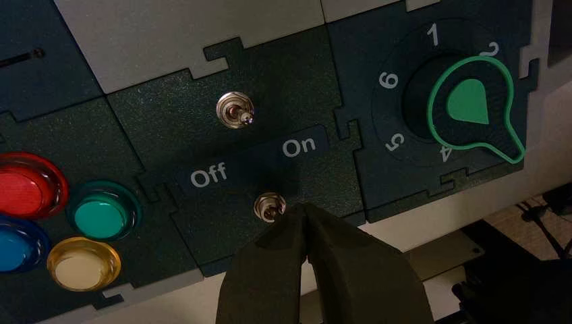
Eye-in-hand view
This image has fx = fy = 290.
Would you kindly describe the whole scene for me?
A dark panel made of interlocking puzzle-like pieces holds a cluster of colourful round buttons, two metal toggle switches and a numbered rotary dial. Dark gripper fingers reach in from the bottom of the picture, close to one of the switches. Lighter surfaces surround the panel, and some dark items are visible at the lower right.
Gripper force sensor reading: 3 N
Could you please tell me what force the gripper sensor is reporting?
3 N
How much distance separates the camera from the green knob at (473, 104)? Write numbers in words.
Five inches.
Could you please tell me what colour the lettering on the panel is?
White
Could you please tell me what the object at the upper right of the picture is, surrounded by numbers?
A rotary dial knob
